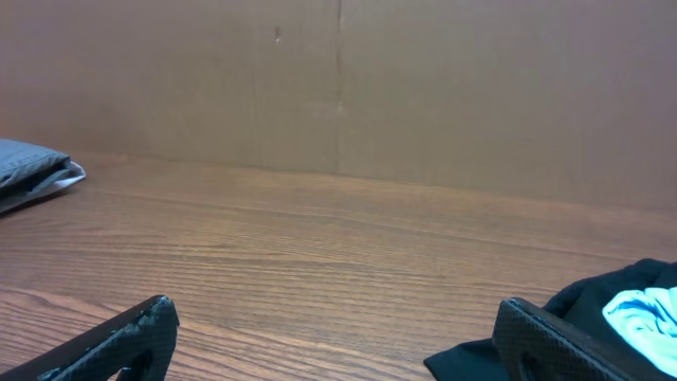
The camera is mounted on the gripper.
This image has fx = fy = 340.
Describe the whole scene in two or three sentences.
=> A wood-grain surface stretches back to a plain brownish upright panel or wall. A folded grey-blue fabric item sits at the left edge, while black fabric and a bright turquoise piece lie at the lower right. Two dark gripper fingers reach in from the bottom corners, and the middle of the surface is empty.
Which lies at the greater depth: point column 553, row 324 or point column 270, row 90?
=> point column 270, row 90
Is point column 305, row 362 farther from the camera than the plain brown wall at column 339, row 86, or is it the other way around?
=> the plain brown wall at column 339, row 86
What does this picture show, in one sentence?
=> It shows a gripper's view of a mostly clear wooden surface with a few pieces of fabric lying near its left and right sides.
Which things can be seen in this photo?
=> A wooden surface, a plain brownish backdrop, a folded grey-blue cloth, a black cloth, a bright turquoise cloth and two dark gripper fingers.
